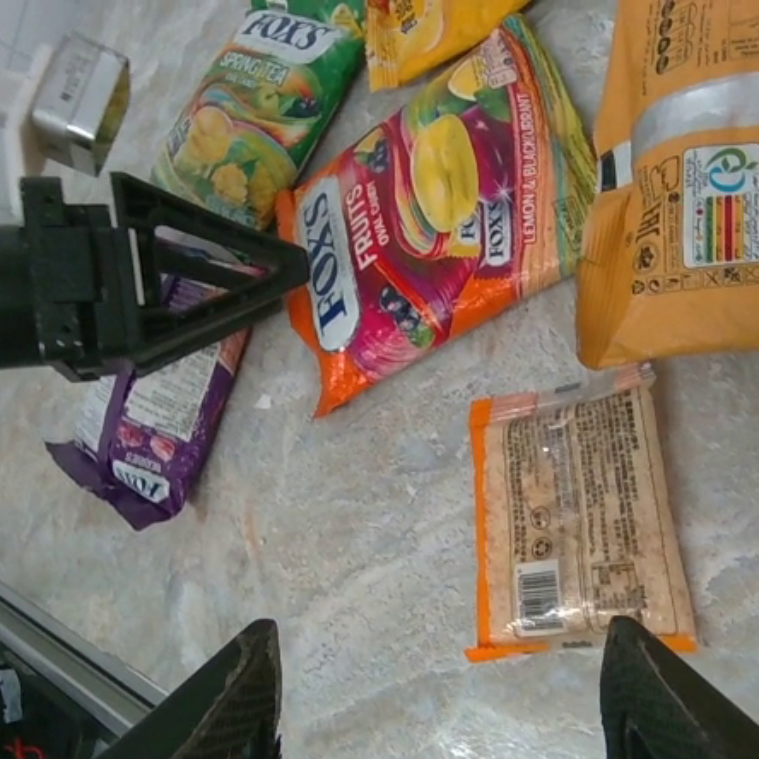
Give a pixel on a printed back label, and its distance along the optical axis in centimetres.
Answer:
(x=580, y=515), 22.9 centimeters
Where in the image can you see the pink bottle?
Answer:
I can't answer that: there isn't a pink bottle in the photo.
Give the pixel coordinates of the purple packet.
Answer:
(x=158, y=411)
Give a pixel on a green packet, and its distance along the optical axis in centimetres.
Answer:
(x=258, y=110), 36.8 centimeters
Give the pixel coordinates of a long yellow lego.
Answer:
I don't see any long yellow lego in this image.
